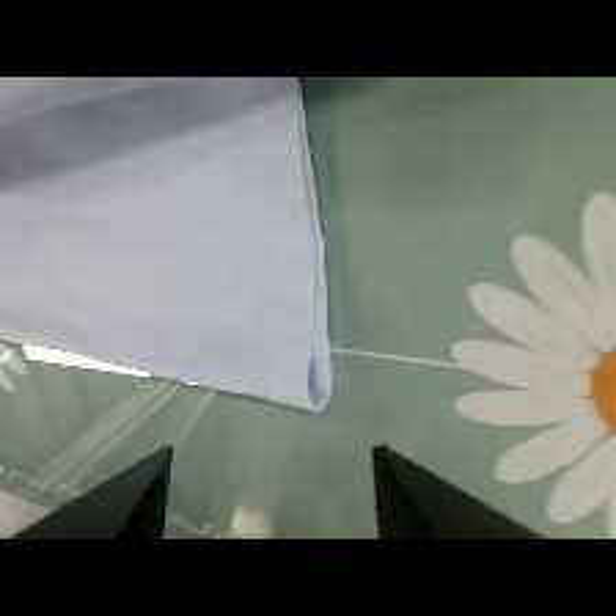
Pixel (218, 270) — depth? Give it in metres. 0.229 m
Pixel (171, 369) — depth? Give it in metres. 0.263 m
Pixel (144, 468) — depth? Give it in metres. 0.173 m
Pixel (50, 510) — depth? Give it in metres. 0.358 m
Pixel (210, 488) — depth? Give it in metres. 0.288 m
